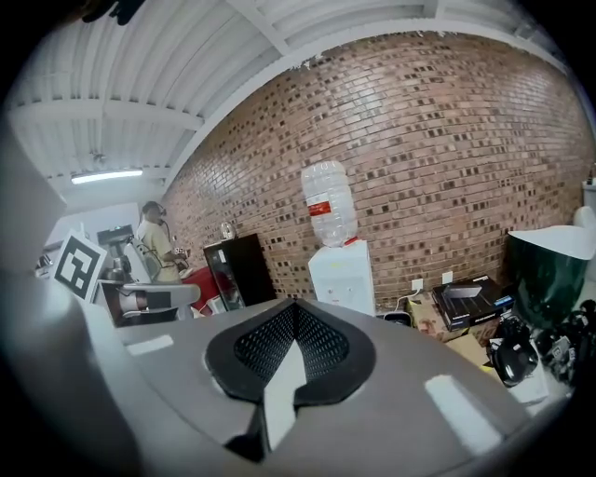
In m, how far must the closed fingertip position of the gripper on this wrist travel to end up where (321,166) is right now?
0.648

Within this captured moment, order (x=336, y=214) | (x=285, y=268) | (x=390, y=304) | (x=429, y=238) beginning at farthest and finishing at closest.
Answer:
(x=285, y=268)
(x=390, y=304)
(x=429, y=238)
(x=336, y=214)

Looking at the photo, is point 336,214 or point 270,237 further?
point 270,237

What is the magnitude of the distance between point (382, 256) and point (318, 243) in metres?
0.487

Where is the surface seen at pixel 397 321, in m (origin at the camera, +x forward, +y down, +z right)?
(0.817, 0.632, 0.724)

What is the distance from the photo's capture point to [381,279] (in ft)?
3.146

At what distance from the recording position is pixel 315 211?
68.1cm

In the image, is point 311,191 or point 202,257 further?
point 202,257

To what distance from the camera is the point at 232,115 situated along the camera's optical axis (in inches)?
46.72

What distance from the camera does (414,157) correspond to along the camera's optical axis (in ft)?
2.229

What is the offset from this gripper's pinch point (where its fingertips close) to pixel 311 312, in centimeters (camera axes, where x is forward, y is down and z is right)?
(-2.0, -0.2, 1.5)

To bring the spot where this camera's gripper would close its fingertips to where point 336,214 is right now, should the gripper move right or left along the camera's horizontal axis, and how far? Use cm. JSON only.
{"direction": "right", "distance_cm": 18.4}

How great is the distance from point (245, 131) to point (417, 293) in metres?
2.063

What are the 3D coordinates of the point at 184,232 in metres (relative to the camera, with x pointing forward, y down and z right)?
(2.198, -0.067, -2.111)

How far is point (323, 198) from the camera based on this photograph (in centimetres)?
63.6

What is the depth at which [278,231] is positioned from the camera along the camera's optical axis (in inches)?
49.22

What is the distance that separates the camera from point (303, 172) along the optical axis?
707 millimetres

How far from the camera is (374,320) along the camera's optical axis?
0.236 ft

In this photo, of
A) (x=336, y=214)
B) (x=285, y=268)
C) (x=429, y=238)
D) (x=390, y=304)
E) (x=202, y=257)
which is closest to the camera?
(x=336, y=214)

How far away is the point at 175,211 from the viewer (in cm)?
226.5

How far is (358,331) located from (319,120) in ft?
4.014

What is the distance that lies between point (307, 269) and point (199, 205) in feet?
5.771

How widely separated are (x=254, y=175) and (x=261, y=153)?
8.39 inches

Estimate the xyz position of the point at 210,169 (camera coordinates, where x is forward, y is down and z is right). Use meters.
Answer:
(1.492, -0.834, -1.092)

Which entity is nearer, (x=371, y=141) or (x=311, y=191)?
(x=311, y=191)

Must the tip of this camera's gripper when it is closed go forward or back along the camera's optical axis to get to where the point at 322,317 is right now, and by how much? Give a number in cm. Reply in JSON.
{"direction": "back", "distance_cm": 2.6}

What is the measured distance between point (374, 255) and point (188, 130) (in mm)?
2951
